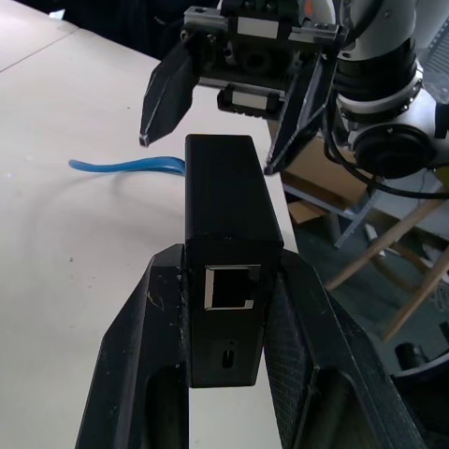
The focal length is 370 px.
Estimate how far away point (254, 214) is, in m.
0.086
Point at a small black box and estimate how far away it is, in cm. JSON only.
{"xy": [234, 242], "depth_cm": 7.8}
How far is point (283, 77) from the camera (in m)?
0.173
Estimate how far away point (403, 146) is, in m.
0.293
